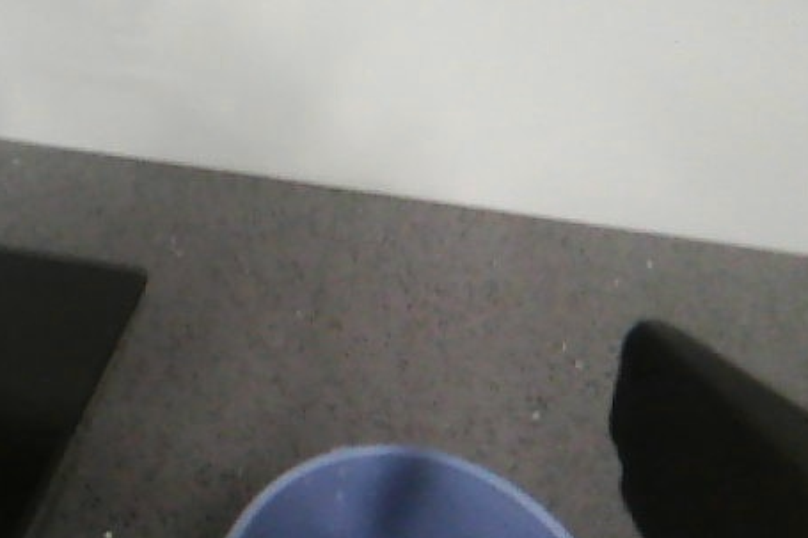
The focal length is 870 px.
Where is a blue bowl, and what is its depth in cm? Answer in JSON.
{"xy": [363, 519], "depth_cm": 22.3}
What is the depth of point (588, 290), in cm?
43.4
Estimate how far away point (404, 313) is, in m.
0.410
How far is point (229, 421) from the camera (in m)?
0.346
